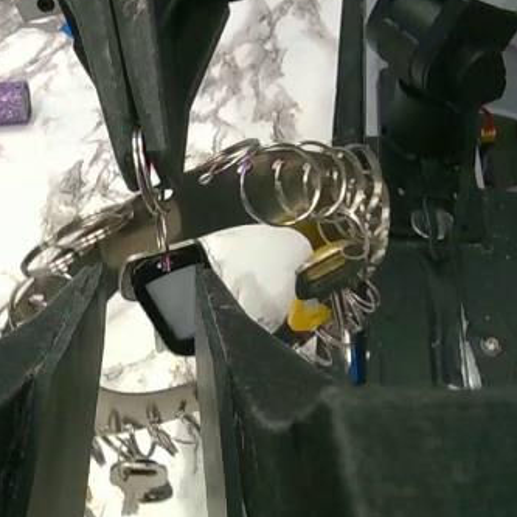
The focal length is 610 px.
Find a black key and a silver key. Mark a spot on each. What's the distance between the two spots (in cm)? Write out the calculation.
Black key: at (165, 278), depth ~ 16.4 cm
Silver key: at (137, 478), depth ~ 34.0 cm
Difference across the image ~ 13.5 cm
Depth difference = 34.0 - 16.4 = 17.6 cm
Distance = sqrt(difference across the image**2 + depth difference**2) = sqrt(13.5**2 + 17.6**2) = 22.2 cm
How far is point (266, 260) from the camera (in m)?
0.436
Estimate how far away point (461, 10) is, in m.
0.361
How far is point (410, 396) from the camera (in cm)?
3.4
